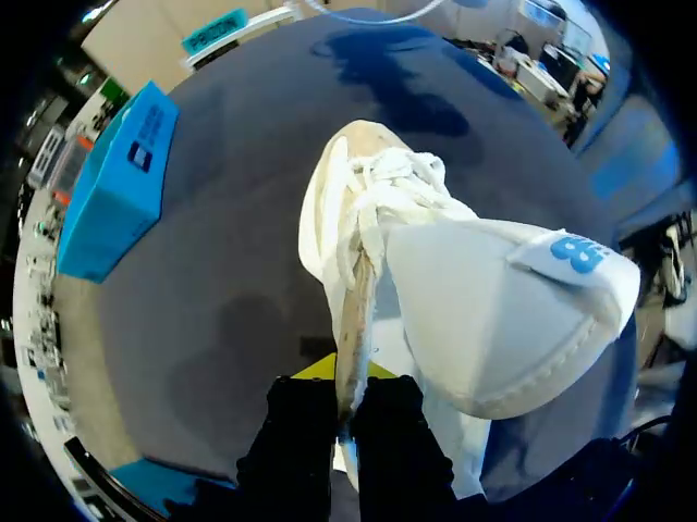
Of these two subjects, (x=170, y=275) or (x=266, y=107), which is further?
(x=266, y=107)

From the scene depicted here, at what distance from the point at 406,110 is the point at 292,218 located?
203 mm

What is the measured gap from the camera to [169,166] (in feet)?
1.004

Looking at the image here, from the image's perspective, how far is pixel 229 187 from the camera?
0.849ft

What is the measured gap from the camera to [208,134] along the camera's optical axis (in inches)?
11.87

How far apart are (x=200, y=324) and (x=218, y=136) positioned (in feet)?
0.965

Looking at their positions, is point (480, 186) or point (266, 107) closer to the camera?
point (480, 186)

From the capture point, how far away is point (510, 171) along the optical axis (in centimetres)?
20.2

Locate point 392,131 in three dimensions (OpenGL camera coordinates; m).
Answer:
(0.055, 0.162, -0.237)

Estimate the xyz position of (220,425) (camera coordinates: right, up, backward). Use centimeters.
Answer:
(-15.1, -19.1, -19.5)

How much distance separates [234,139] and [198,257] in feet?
0.607

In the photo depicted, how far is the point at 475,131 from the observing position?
8.67 inches

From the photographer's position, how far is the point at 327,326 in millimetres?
201

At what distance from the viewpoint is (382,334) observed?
0.167 meters

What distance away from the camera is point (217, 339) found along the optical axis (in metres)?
0.218

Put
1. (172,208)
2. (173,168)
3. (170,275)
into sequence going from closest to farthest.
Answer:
(170,275), (172,208), (173,168)

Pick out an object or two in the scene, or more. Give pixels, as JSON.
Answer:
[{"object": "laces", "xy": [394, 175]}, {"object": "white tongue", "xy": [501, 310]}]

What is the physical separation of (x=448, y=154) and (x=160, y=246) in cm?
40.9
